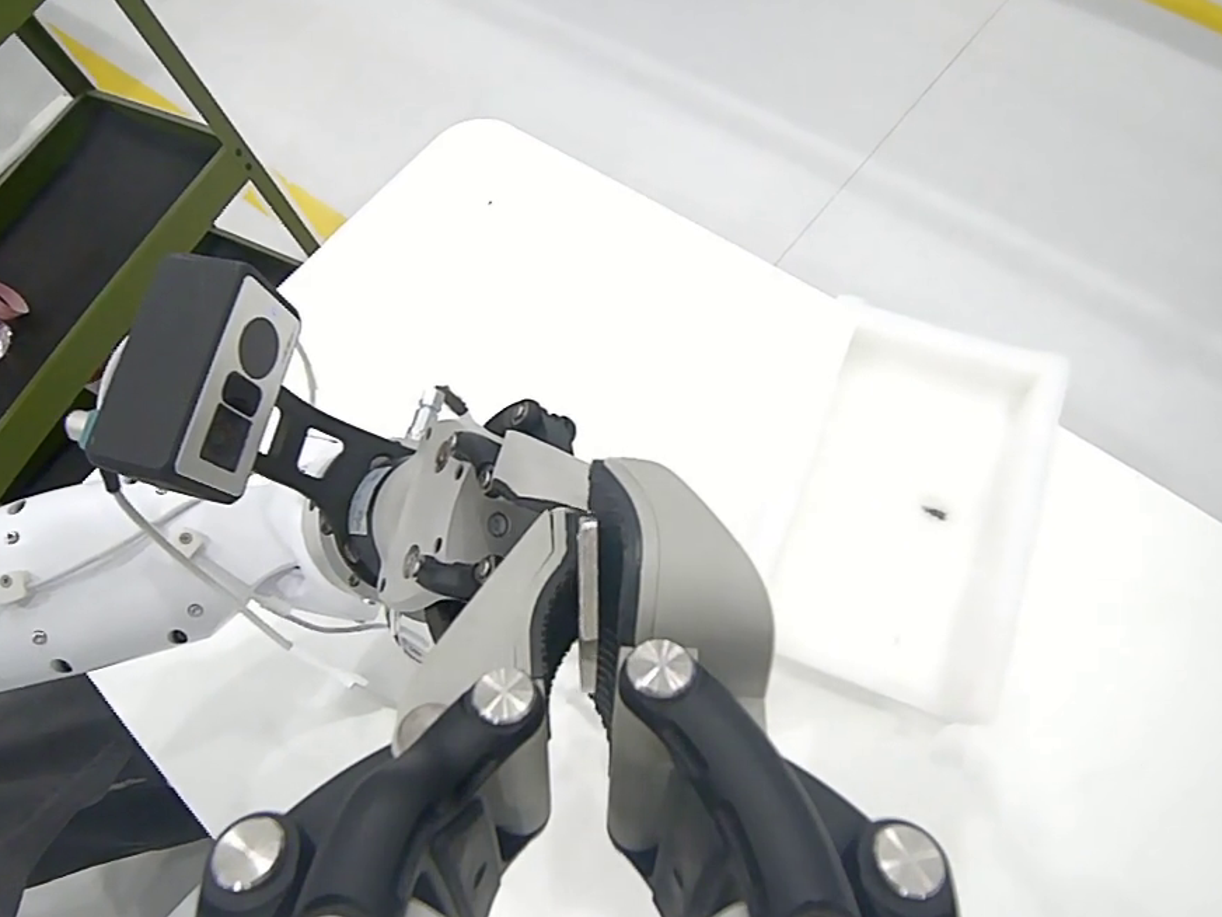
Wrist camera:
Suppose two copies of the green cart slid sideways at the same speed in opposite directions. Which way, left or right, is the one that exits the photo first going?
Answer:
Left.
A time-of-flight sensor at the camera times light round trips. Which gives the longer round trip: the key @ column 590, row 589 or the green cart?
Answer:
The green cart.
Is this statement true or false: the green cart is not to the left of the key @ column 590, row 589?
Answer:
False.
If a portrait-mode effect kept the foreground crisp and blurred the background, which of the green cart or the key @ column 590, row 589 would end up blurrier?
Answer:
The green cart.
